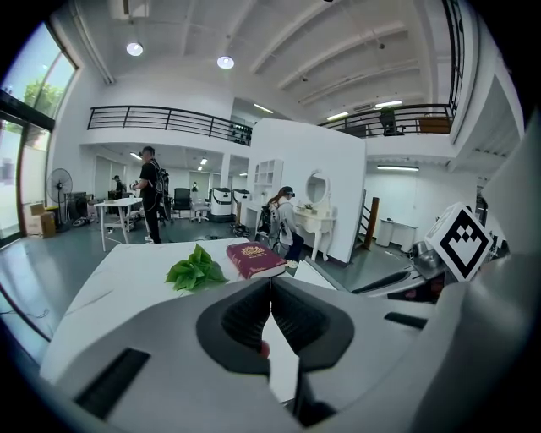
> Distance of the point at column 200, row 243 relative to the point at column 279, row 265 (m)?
0.44
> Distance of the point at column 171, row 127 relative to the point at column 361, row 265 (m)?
6.08
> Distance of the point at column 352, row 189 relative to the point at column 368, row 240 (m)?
1.78
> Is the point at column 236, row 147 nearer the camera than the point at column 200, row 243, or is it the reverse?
point at column 200, row 243
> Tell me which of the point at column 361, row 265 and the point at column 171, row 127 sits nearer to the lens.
point at column 361, row 265
